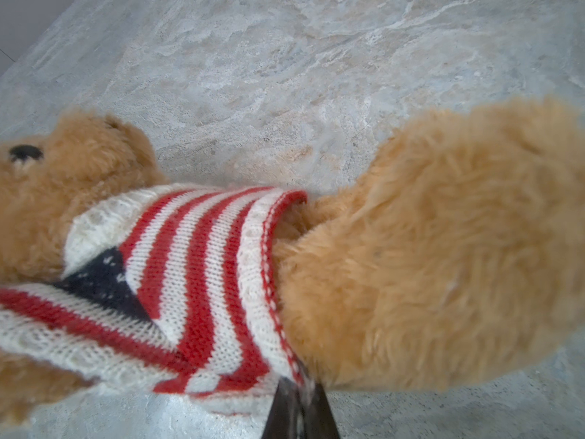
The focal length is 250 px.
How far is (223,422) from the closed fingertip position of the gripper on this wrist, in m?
0.117

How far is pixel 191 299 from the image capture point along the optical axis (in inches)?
3.59

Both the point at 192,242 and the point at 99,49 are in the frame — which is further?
the point at 99,49

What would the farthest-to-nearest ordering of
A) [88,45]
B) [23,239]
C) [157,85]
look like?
[88,45], [157,85], [23,239]

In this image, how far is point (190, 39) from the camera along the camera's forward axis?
363 millimetres

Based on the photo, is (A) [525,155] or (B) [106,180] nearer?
(A) [525,155]

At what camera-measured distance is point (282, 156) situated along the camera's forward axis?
24.8cm

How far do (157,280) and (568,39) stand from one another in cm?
37.8

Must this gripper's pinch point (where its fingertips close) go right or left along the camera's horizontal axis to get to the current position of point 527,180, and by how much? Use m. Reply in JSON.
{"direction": "right", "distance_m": 0.056}

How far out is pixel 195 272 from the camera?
0.308 ft

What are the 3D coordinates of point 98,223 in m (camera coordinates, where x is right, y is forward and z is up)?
(-0.085, 0.109, -0.002)

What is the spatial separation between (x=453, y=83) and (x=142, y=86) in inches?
14.57

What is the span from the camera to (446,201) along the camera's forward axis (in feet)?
0.210

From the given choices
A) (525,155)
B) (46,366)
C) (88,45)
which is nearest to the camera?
(525,155)

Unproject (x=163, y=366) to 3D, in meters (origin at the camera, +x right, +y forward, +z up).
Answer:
(-0.047, 0.088, -0.050)

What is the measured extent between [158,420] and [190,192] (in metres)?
0.164

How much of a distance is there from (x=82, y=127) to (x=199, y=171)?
0.136 meters

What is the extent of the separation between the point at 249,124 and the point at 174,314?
0.735 ft

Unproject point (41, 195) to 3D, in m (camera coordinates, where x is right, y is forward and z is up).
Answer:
(-0.112, 0.113, 0.010)

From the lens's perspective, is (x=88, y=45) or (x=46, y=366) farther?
(x=88, y=45)

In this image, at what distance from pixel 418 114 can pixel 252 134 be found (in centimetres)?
16.4

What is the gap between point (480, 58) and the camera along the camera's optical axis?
0.248m

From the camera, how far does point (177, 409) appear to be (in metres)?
0.175

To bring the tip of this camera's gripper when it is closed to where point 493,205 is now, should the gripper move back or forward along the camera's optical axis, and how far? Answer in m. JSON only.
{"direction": "back", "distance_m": 0.031}

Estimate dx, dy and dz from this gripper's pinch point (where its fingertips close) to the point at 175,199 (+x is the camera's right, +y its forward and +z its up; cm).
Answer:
(-5.6, 2.9, 6.5)

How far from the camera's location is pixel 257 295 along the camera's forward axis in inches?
3.30

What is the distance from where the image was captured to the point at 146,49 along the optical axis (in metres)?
0.375
